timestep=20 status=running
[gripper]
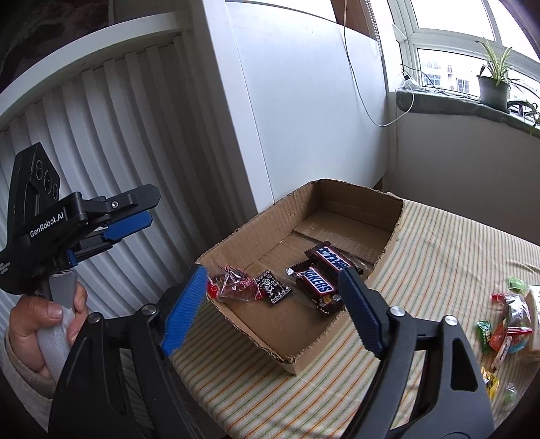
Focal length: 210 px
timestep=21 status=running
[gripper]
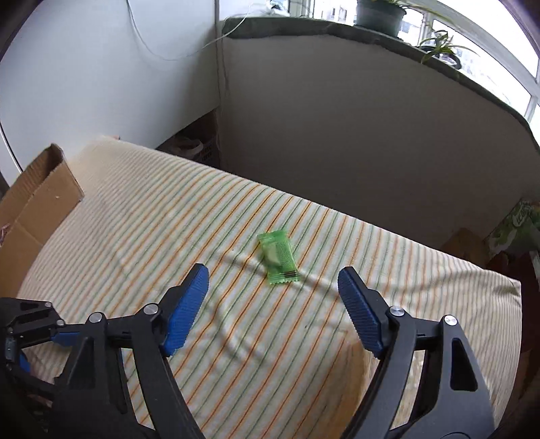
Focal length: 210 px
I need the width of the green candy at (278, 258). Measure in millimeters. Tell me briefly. Around 25 mm, I'd say.
